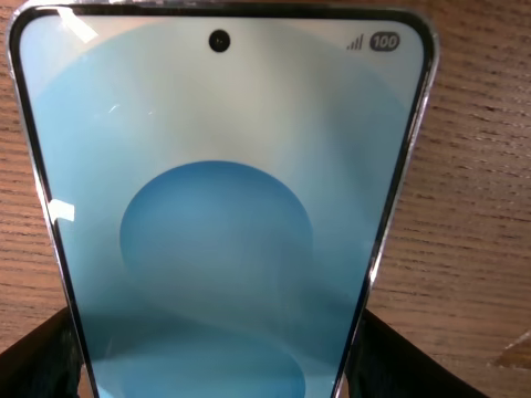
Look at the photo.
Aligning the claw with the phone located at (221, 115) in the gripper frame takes 0.002 m to the right and 0.058 m up.
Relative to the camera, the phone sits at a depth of 0.063 m.
